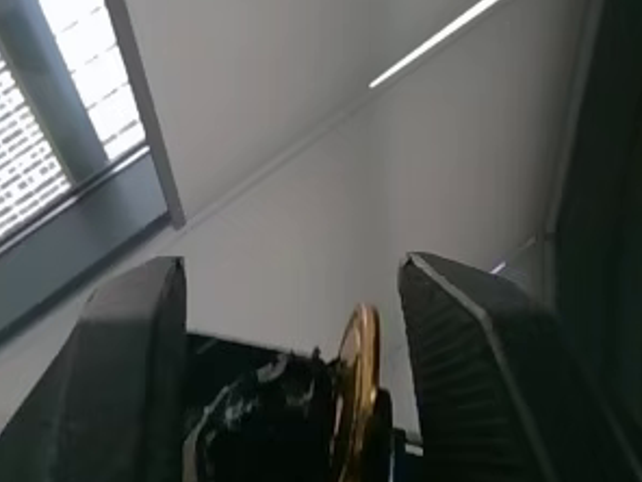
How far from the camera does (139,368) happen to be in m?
0.071

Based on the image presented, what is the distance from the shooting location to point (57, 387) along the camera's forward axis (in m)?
0.071

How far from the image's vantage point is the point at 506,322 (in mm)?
79

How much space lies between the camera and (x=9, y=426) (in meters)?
0.070

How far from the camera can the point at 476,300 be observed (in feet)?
0.276

